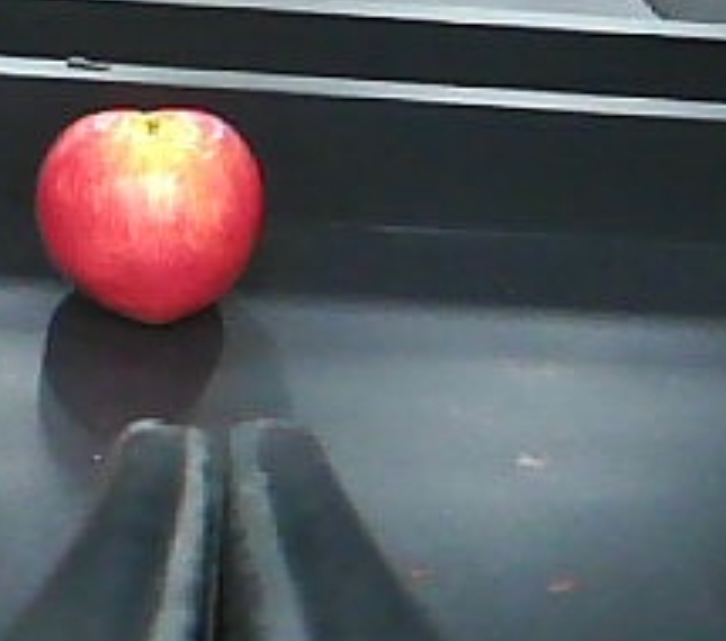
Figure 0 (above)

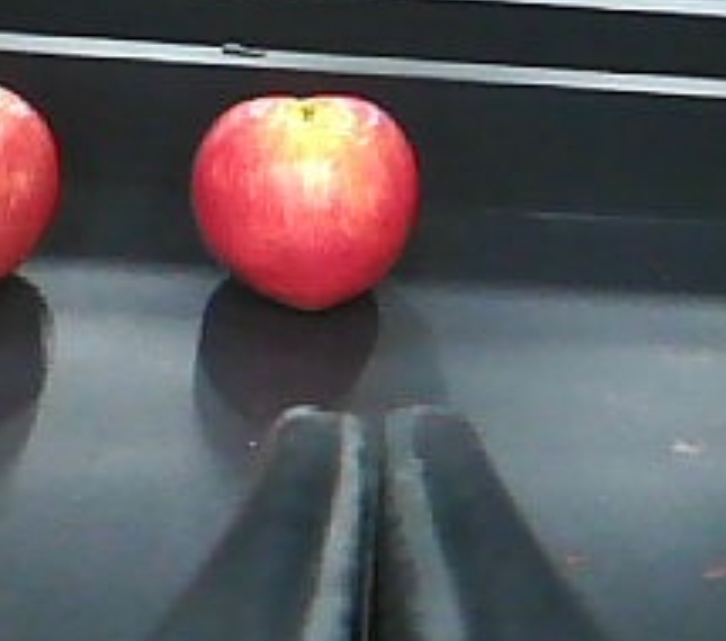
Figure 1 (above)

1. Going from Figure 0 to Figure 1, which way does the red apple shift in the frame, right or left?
Right.
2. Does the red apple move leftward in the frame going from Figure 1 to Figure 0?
Yes.
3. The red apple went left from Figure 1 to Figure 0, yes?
Yes.
